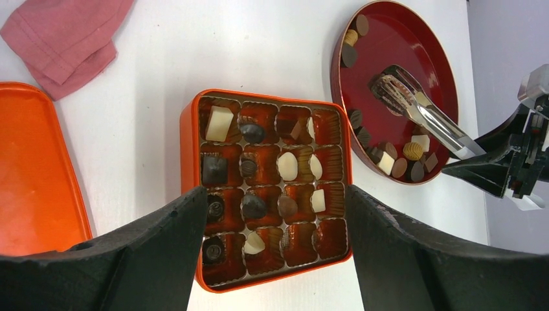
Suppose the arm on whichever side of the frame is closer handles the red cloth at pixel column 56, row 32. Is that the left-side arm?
yes
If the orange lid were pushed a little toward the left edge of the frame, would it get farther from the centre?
yes
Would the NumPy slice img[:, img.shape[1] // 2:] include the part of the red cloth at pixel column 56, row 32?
no
